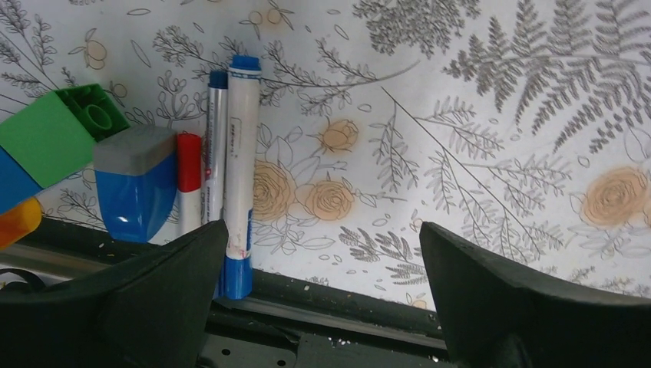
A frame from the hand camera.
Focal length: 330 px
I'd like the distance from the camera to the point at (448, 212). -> 0.202 metres from the camera.
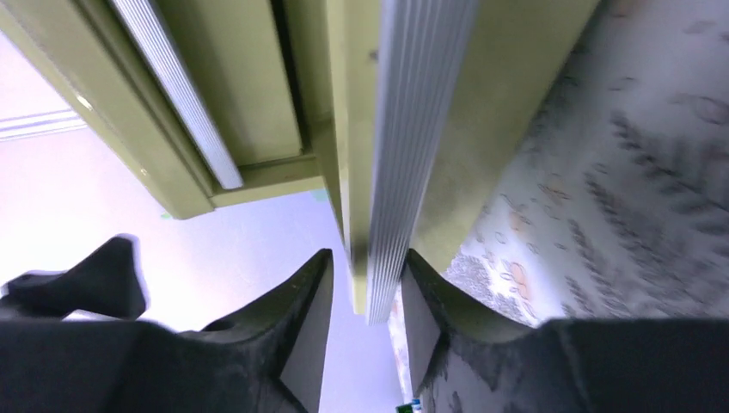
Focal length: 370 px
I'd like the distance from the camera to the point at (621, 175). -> 0.095 metres from the camera.
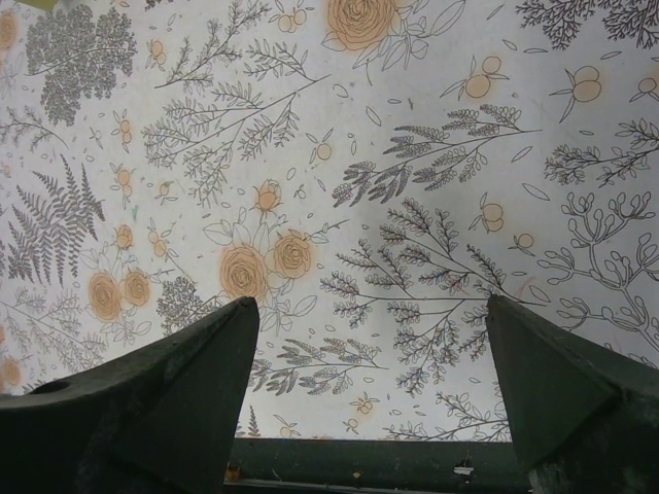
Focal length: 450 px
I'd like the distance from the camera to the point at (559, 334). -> 0.101 metres from the camera.
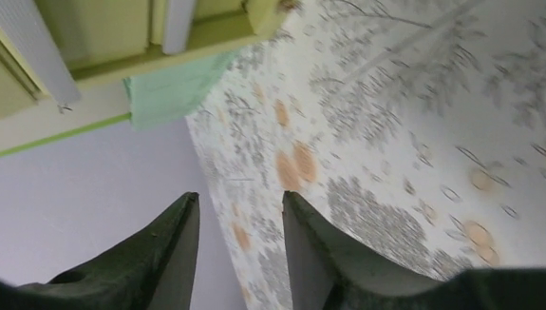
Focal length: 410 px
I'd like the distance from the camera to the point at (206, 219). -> 0.755 metres from the camera.
